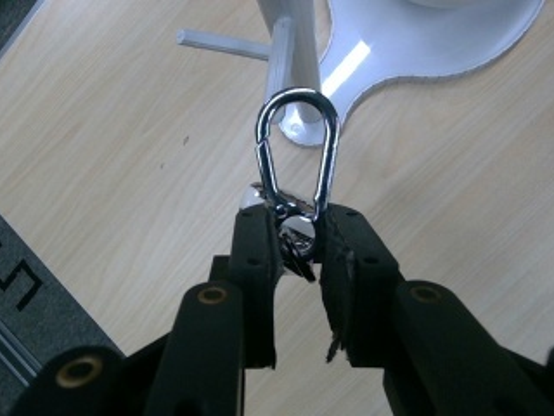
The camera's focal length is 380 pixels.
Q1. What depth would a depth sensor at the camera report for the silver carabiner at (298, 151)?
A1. 329mm

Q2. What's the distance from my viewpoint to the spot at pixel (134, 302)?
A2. 351mm

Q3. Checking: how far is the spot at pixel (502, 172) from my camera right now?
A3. 308mm

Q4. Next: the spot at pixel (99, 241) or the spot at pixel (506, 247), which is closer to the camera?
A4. the spot at pixel (506, 247)

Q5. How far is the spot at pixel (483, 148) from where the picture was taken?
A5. 310mm

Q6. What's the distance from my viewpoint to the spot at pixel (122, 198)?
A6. 353mm

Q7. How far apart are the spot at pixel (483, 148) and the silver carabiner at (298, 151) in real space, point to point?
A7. 151mm

